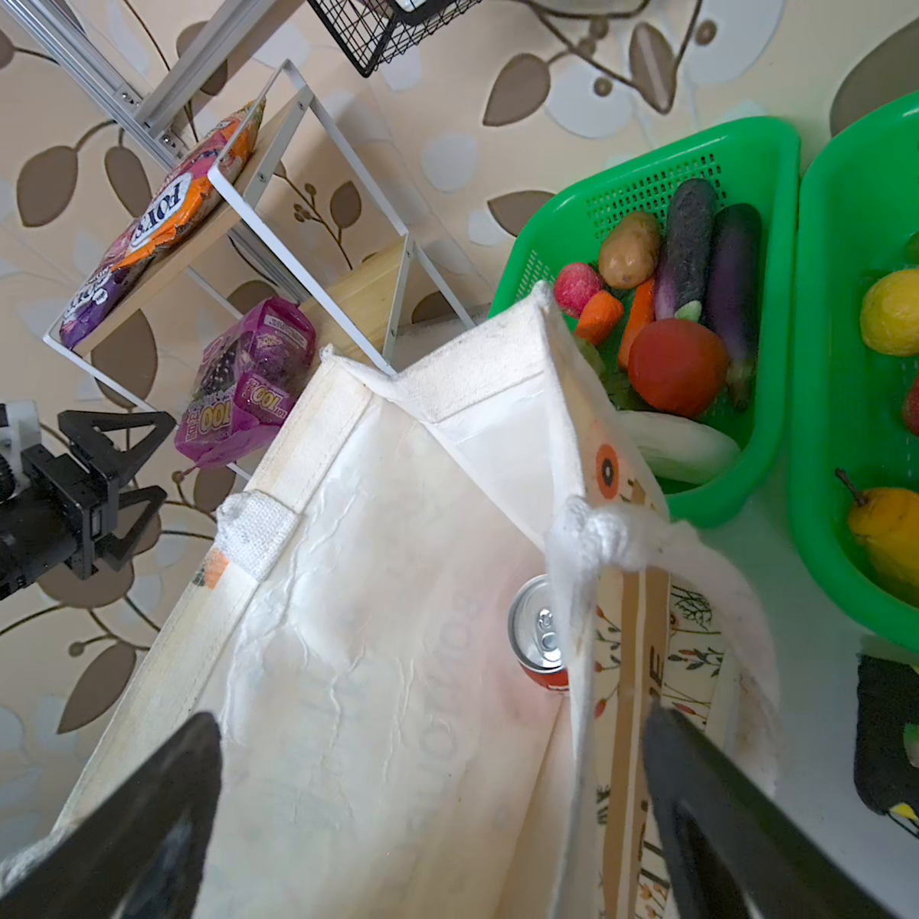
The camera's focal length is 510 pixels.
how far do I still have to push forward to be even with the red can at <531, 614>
17.8 centimeters
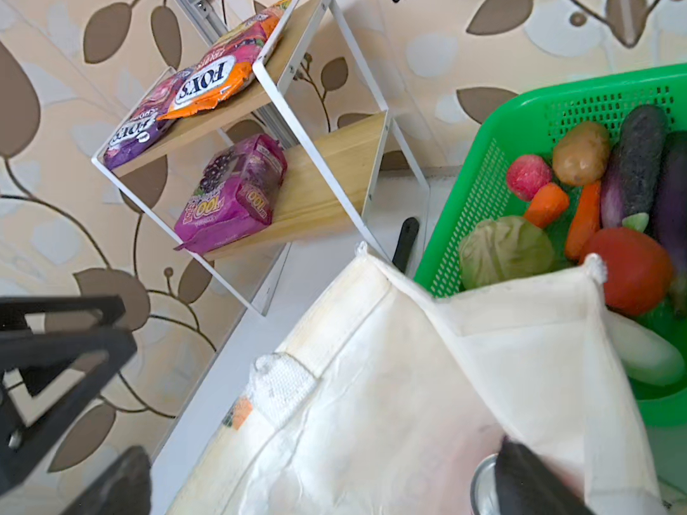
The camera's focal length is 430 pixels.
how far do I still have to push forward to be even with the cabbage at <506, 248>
31.3 centimeters
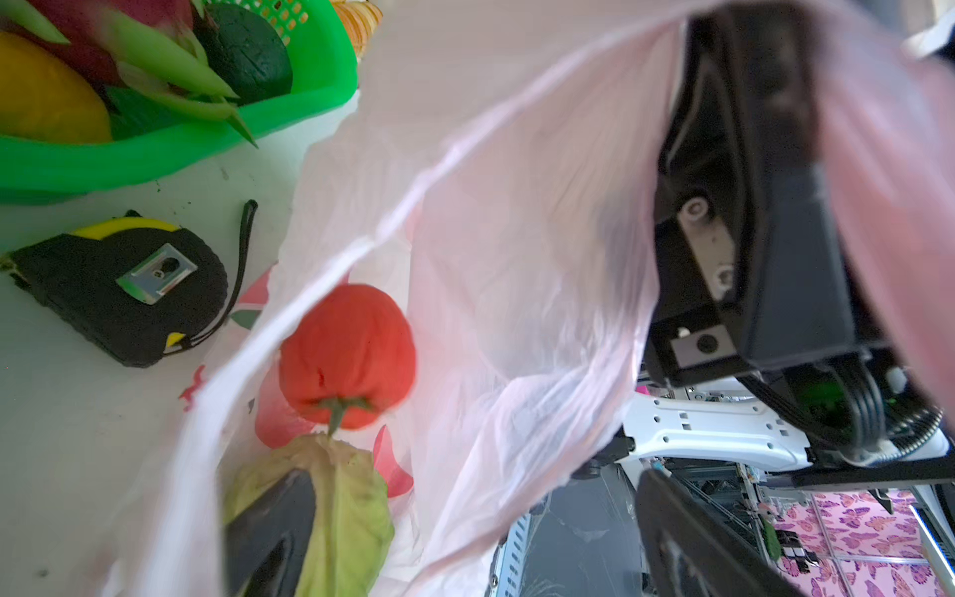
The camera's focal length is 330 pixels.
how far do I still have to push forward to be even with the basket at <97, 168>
7.9 centimeters
